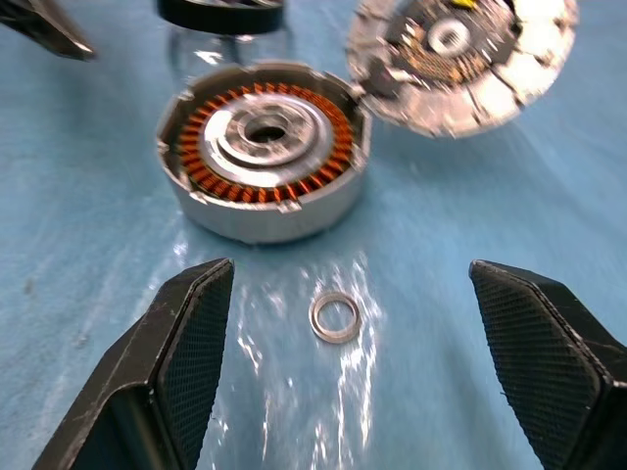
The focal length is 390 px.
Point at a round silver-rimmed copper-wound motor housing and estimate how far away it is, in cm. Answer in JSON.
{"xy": [265, 142], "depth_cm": 17.1}
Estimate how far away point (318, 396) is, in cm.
14.1
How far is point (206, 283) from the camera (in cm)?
8.2
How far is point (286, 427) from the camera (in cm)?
13.5
